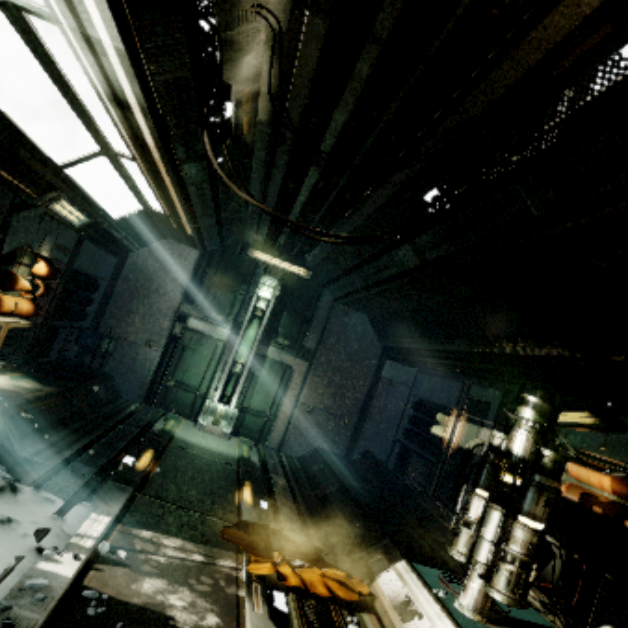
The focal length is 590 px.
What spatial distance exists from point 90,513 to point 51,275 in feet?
17.2

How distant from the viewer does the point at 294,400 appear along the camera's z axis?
15.3 m

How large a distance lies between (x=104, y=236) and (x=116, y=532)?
7.39 metres

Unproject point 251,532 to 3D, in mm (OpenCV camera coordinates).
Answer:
(-782, 2791, 7708)

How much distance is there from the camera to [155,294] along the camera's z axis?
49.0ft

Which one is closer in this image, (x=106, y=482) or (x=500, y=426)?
(x=106, y=482)

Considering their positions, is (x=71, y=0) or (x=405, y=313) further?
(x=405, y=313)

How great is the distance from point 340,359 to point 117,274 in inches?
235

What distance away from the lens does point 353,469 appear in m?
13.6

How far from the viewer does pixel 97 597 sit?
490cm

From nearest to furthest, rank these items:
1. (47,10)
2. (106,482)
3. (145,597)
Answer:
(47,10)
(145,597)
(106,482)

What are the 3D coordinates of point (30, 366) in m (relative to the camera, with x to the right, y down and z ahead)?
(-5.29, 0.99, 11.41)

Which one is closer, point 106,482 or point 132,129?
point 132,129

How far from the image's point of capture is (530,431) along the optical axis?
20.9 feet

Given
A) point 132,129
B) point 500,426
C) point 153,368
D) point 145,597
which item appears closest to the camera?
point 145,597

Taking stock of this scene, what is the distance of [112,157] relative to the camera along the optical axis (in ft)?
27.1

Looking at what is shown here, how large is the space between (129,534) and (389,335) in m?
8.82

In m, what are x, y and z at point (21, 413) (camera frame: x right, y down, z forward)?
(-3.99, 1.36, 8.35)

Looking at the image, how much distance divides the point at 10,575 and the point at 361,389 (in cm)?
1135

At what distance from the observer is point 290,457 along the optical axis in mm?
14908

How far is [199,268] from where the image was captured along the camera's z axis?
49.6ft

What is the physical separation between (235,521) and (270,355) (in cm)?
727

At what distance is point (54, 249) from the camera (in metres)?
10.2
